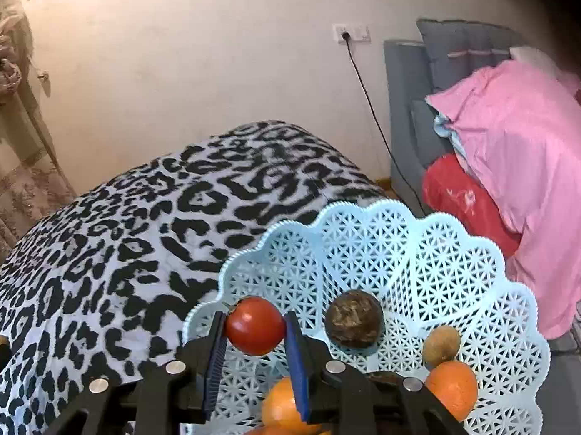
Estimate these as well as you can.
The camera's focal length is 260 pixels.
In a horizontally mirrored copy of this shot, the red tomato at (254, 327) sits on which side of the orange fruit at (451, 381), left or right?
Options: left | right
right
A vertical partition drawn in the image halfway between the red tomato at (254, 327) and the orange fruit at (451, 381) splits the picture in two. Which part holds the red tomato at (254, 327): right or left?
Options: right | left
left
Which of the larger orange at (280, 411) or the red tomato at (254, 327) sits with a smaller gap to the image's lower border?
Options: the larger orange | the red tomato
the larger orange
